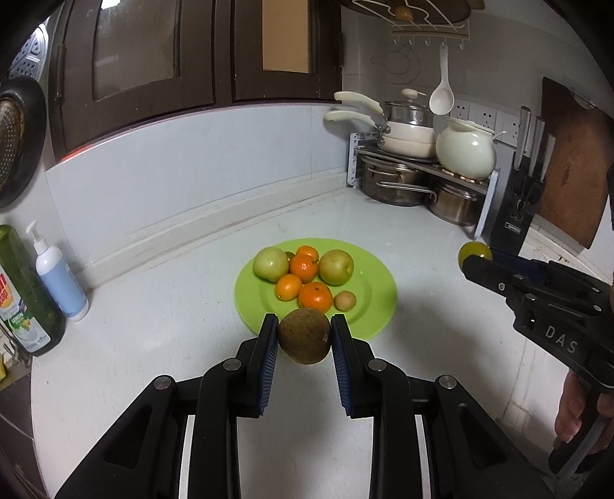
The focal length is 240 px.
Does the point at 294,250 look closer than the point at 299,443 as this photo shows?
No

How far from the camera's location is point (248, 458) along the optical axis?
15.4cm

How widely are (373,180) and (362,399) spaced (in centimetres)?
59.6

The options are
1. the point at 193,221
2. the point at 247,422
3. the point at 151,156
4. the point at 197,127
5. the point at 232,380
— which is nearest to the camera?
the point at 232,380

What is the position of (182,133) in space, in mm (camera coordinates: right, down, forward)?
(-223, -232, 341)

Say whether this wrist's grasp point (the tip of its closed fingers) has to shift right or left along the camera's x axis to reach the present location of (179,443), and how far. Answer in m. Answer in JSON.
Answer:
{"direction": "left", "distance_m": 0.038}

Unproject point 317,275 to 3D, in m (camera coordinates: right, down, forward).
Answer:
(0.019, 0.020, 0.347)

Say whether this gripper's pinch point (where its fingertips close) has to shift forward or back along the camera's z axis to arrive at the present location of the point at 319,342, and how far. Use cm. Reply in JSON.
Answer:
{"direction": "back", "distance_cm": 2.5}

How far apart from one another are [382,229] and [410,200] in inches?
6.95

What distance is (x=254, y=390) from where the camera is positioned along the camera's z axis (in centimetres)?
6.5

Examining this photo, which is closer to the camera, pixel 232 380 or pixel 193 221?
pixel 232 380

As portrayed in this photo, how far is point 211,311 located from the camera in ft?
0.991

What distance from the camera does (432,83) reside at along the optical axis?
1.440 feet

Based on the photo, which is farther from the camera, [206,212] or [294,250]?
[206,212]

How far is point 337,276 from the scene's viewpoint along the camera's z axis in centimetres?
31.3

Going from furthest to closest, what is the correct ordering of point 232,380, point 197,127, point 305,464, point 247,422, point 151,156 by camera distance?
point 197,127 > point 151,156 > point 247,422 > point 305,464 > point 232,380

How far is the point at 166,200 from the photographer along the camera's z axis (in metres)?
0.383

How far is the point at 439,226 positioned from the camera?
0.501 m

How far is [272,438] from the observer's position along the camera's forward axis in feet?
0.567

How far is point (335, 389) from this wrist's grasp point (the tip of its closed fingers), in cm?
13.3

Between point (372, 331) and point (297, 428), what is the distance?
0.441 feet

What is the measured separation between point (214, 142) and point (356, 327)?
1.340ft

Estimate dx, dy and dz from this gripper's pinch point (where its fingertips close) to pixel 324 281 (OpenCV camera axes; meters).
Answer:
(0.030, -0.005, 0.210)

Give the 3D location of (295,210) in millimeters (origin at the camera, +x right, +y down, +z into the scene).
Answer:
(-21, -118, 548)

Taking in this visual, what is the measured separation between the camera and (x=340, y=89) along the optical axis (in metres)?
0.583

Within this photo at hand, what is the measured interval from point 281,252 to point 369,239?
0.201 meters

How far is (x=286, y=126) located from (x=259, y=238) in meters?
0.270
